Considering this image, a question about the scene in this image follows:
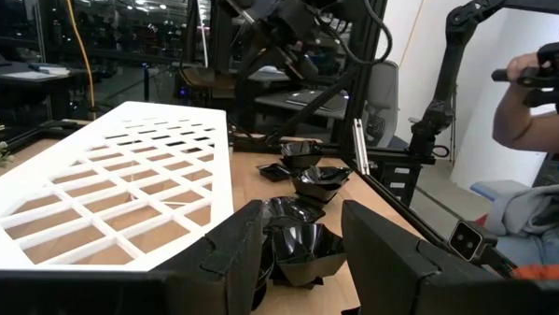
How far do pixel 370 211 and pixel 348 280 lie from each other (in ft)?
0.958

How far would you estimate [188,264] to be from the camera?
0.197 feet

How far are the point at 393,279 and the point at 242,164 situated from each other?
629 mm

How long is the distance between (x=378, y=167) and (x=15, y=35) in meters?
3.874

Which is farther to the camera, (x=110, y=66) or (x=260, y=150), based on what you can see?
(x=110, y=66)

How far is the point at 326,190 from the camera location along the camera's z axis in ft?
1.679

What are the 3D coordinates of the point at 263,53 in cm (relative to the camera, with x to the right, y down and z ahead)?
(-2.4, -15.6, 45.6)

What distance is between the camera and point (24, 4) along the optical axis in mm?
2993

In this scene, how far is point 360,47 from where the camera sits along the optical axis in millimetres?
742

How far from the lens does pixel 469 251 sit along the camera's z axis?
1.334ft

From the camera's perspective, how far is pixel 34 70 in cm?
195.4

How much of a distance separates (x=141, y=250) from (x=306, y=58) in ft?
1.176

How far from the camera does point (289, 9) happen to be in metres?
0.416

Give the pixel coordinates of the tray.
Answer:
[116,185]

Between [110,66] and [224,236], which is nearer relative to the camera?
[224,236]

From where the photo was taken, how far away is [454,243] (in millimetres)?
432

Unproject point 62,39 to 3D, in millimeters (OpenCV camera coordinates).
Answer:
(-2350, -1272, 3208)
